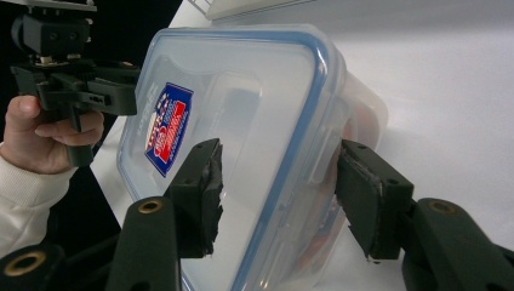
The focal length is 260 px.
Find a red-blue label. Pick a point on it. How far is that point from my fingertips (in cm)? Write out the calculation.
Where the fingertips would meet: at (277, 160), depth ≈ 11.2 cm
Red-blue label: at (166, 130), depth ≈ 19.9 cm
Ahead = object depth - fingertip depth = 19.9 - 11.2 = 8.7 cm
Right of the fingertips ≈ -7.7 cm
Down from the fingertips ≈ -1.8 cm
Straight-line distance = √(ahead² + right² + down²) = √(8.7² + (-7.7)² + (-1.8)²) = 11.8 cm
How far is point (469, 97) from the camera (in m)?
0.13
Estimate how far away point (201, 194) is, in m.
0.07
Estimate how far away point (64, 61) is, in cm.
25.7
